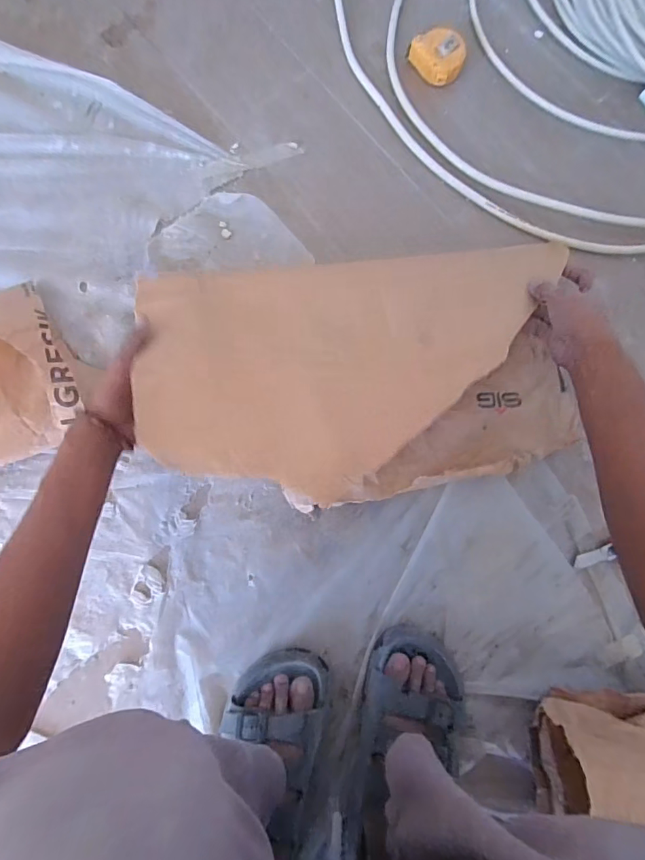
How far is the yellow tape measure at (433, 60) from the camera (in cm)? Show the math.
Opposite edges: (437, 27), (437, 87)
Physical span ≈ 8.6 cm
Span in the image = 87 - 27 = 60 px
Focal length ≈ 430 px
Depth = focal length · physical span / span in the image = 430 · 8.6 / 60 = 61.6 cm
